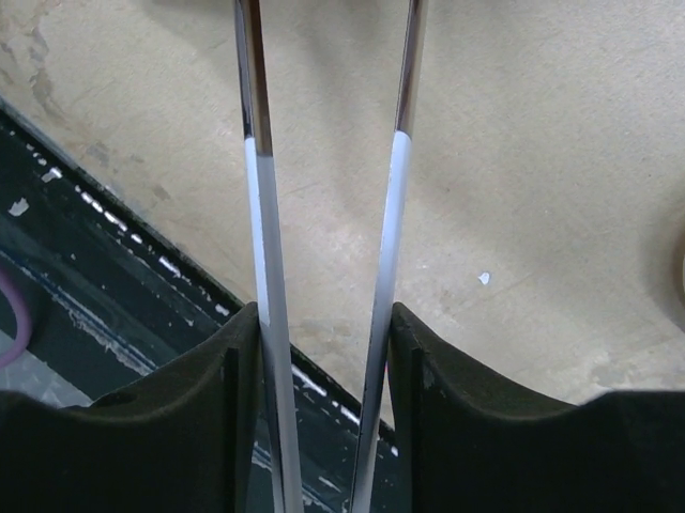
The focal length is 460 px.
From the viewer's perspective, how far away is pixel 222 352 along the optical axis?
0.323 feet

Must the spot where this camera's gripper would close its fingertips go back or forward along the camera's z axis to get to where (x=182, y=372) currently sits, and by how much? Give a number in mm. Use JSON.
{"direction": "back", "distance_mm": 61}

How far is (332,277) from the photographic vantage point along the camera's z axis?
231 mm

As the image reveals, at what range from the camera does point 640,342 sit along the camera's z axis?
219 millimetres

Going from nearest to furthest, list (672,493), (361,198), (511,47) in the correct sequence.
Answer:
(672,493), (511,47), (361,198)

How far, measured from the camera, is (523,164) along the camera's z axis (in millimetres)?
199

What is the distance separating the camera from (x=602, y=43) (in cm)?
17.9

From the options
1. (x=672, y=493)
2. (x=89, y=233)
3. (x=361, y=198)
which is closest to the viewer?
(x=672, y=493)

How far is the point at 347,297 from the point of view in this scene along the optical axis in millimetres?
234

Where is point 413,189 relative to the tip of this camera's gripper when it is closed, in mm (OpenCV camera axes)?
(37, -48, 60)

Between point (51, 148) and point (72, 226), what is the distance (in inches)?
1.59

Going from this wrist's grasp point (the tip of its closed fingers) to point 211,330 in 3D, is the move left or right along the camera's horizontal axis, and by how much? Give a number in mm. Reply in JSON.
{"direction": "left", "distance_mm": 66}

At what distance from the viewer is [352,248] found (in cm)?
22.4

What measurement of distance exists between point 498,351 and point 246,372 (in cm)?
15.9

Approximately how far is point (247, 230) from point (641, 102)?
178mm

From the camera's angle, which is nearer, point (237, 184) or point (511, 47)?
point (511, 47)

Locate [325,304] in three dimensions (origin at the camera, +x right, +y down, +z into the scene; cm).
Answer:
(-0.9, 2.4, 23.7)

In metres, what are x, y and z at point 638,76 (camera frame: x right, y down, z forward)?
(0.115, -0.070, 0.181)

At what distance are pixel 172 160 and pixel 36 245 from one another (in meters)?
0.096

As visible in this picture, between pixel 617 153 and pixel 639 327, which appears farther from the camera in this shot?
pixel 639 327

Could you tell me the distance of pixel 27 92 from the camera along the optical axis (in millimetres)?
219

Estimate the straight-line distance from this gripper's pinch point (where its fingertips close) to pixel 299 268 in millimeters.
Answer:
85

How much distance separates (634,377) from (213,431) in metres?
0.222

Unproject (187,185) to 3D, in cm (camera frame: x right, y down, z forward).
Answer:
(-7.6, -3.5, 22.5)

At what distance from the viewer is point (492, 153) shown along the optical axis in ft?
0.653

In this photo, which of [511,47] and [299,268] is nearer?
[511,47]

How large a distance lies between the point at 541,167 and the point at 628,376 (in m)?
0.115
